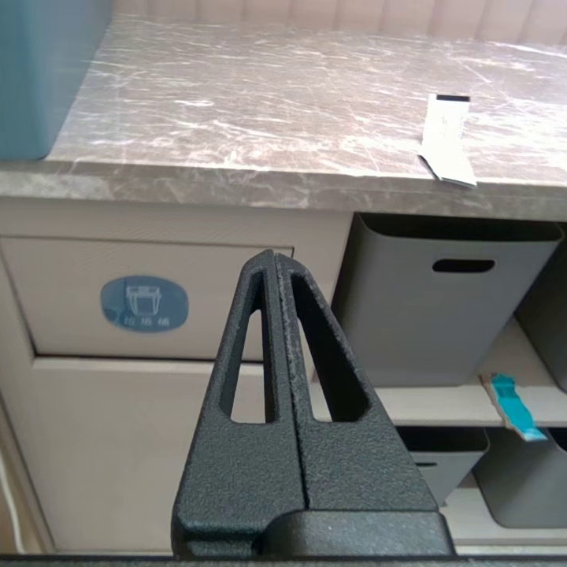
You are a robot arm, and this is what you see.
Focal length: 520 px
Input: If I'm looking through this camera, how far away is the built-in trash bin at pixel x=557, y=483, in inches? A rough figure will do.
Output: 37 in.
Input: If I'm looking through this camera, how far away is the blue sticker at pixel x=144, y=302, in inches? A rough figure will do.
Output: 24 in.
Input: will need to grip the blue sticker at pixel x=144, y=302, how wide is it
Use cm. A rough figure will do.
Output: 10 cm.
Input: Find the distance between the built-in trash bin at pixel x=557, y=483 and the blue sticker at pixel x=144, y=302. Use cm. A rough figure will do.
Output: 84 cm.
